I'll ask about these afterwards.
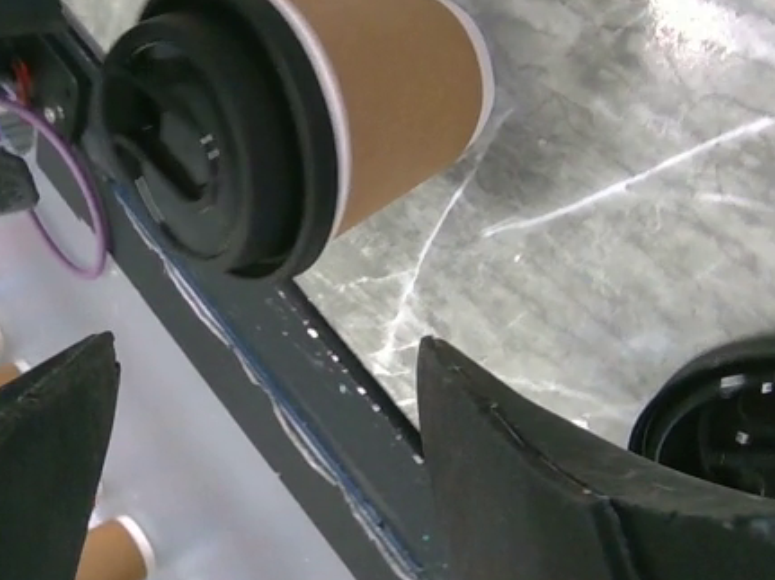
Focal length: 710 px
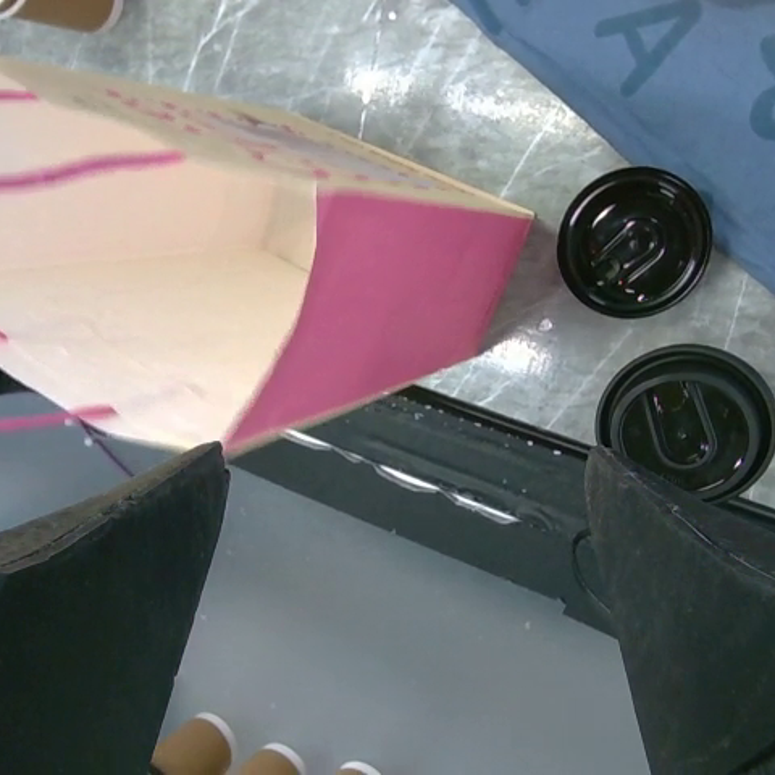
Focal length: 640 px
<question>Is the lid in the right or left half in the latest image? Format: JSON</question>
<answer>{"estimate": "right"}</answer>
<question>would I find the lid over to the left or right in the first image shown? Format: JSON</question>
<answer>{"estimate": "left"}</answer>
